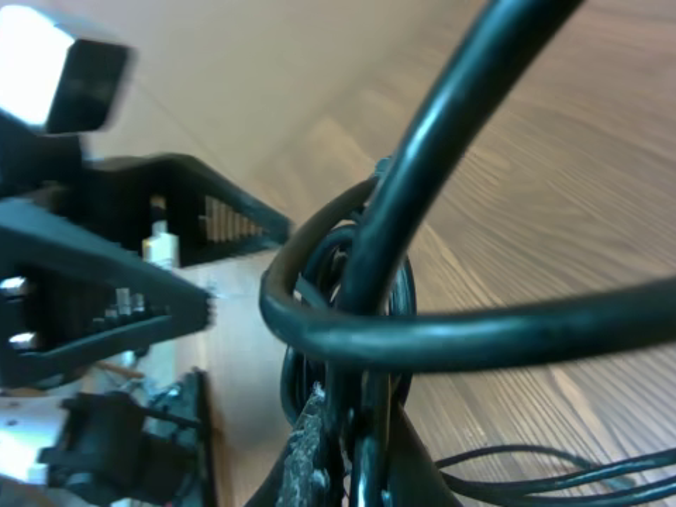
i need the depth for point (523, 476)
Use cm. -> Around 33.3 cm.
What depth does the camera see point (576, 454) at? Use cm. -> Maybe 32.0 cm.
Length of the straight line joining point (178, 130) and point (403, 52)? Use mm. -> They're about 451 mm apart.
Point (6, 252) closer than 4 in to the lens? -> Nope.
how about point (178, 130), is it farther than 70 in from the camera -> Nope.
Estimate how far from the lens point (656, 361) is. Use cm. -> Around 32.2 cm.
